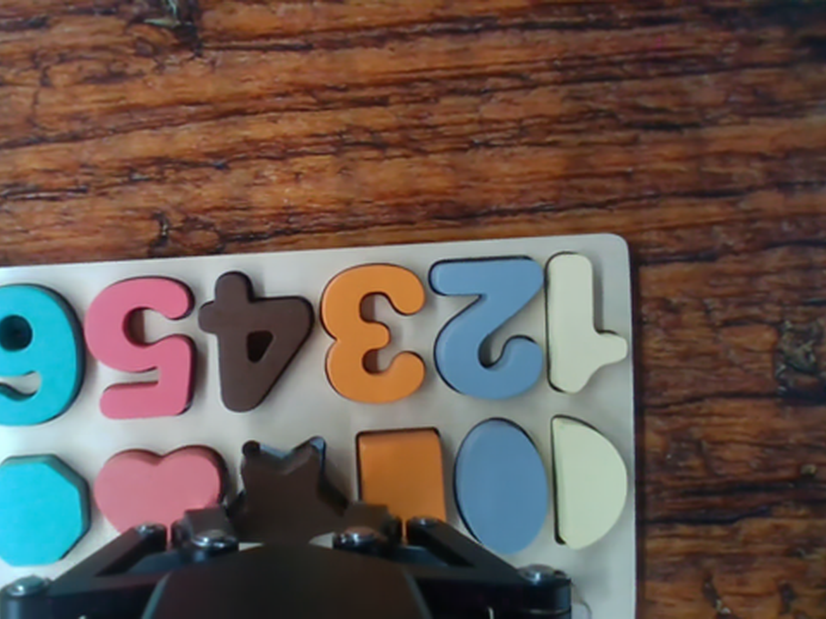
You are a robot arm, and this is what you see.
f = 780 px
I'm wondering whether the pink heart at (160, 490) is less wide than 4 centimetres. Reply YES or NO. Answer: YES.
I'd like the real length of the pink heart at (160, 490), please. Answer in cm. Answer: 4.2 centimetres.
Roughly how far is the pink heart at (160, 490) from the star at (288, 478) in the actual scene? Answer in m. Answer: The distance is about 0.052 metres.
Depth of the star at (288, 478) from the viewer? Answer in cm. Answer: About 21.9 centimetres.
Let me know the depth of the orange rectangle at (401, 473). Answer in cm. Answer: 24.8 centimetres.
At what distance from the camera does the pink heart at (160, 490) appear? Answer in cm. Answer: It's about 24.9 centimetres away.
